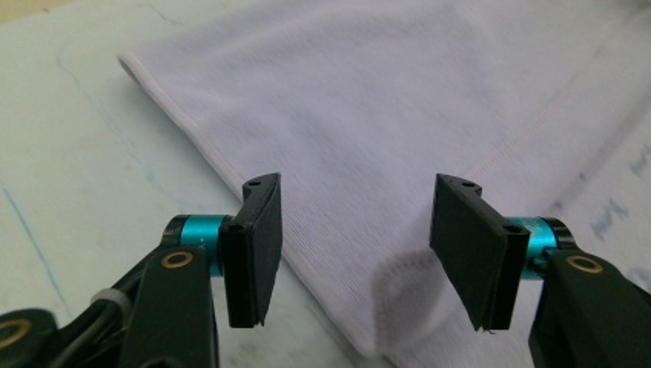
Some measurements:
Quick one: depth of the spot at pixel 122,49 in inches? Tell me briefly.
Estimated at 8.2 in.

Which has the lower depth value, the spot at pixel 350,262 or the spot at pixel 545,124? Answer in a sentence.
The closer one is the spot at pixel 350,262.

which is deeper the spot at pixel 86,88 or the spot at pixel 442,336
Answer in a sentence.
That would be the spot at pixel 86,88.

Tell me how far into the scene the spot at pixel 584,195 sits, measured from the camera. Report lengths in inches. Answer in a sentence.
That's 6.8 in.

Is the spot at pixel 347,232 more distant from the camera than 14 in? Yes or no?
no

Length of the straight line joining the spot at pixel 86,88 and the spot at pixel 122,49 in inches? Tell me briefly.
approx 1.4 in

